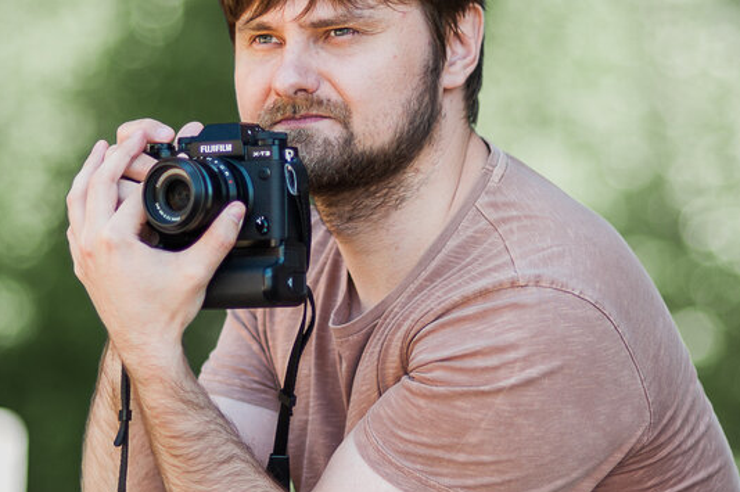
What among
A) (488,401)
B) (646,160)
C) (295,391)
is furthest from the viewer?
(646,160)

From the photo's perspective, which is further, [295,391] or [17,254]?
[17,254]

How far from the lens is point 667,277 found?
2014cm

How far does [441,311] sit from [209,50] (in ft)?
60.7

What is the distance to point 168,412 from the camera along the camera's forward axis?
8.24 ft

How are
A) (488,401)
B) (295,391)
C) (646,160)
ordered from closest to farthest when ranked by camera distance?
(488,401)
(295,391)
(646,160)

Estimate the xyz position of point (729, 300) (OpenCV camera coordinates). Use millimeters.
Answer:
(3699, 557, 19807)

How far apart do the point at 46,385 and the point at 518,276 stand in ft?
69.8

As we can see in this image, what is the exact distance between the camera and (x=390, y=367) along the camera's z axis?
269 centimetres

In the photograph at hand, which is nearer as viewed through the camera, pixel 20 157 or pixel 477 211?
pixel 477 211

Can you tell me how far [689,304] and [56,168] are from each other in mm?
7384

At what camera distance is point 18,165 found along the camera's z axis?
875 inches

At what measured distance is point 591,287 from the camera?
98.8 inches

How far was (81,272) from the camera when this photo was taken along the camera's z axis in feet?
8.68

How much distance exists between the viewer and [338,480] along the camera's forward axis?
253 cm

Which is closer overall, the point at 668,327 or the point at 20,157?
the point at 668,327

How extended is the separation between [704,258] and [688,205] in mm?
594

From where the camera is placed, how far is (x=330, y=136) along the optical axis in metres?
2.77

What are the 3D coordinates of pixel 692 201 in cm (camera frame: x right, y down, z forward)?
(329, -45, 1967)

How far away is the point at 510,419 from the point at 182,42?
18.8 meters

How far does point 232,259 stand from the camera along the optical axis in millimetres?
2652

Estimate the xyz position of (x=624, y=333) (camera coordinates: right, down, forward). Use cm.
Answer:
(33, 11, 250)

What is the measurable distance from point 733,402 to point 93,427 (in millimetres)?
18007
